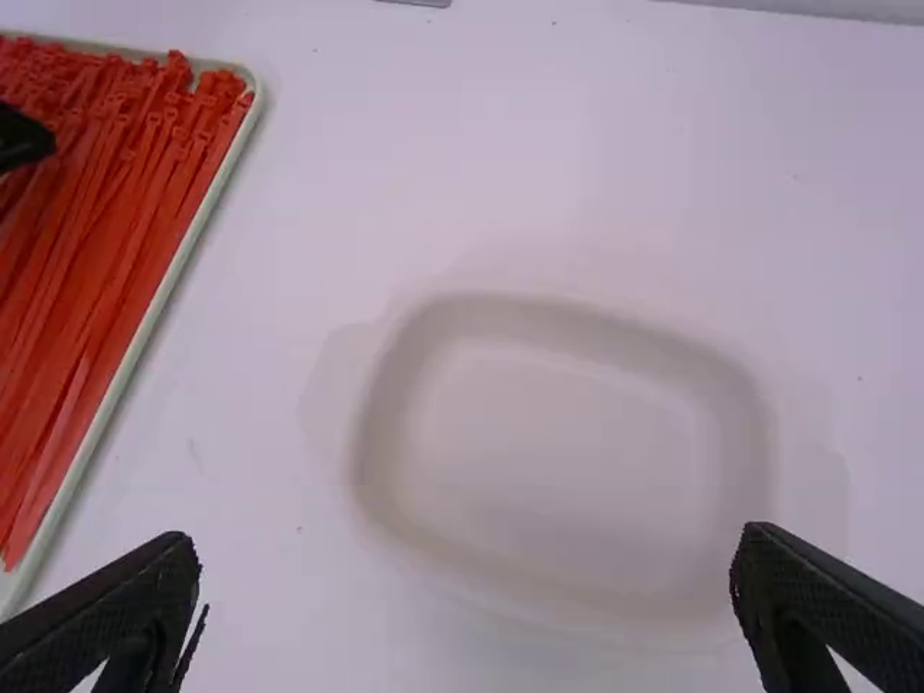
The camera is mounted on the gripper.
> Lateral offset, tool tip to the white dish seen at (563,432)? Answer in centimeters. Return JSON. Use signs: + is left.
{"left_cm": -4.9}
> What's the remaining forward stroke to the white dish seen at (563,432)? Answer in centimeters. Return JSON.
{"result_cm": 17.1}
